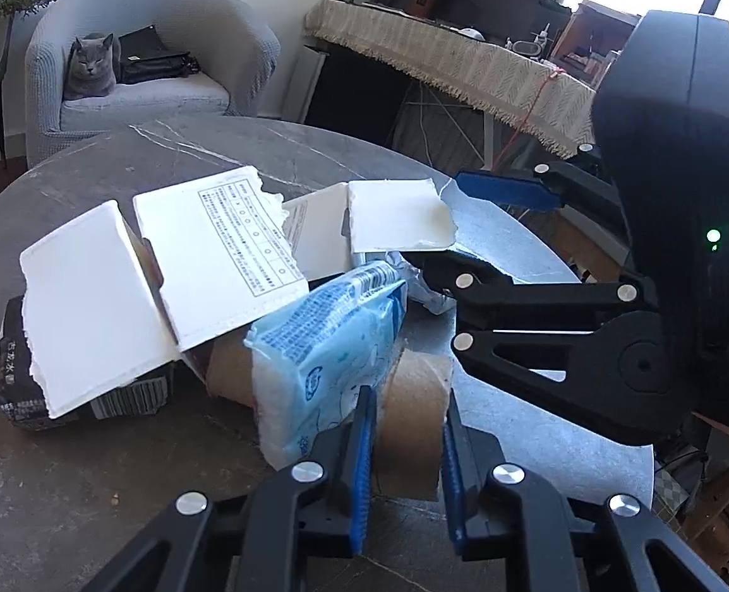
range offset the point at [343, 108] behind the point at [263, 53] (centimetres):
64.7
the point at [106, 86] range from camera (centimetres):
70.3
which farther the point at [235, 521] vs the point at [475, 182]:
point at [475, 182]
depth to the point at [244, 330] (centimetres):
11.9
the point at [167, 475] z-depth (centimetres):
11.0
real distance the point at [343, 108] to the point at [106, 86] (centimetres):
101.2
